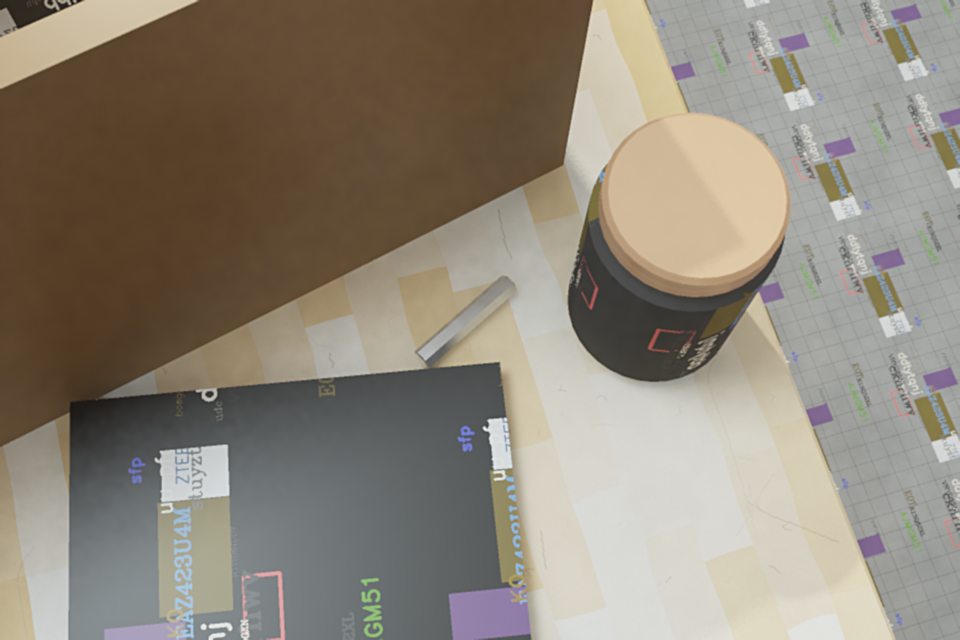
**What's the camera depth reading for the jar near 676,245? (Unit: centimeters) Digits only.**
40.8

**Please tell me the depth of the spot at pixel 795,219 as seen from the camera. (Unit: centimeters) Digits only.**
143.7

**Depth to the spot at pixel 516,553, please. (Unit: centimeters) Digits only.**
47.4

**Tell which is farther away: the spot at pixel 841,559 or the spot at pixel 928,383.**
spot at pixel 928,383

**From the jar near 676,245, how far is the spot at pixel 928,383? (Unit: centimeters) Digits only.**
106.6

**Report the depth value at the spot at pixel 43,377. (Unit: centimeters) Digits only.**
46.1

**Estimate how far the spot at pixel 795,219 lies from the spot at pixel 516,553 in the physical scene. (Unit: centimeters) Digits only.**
104.9

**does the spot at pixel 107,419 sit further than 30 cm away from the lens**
Yes

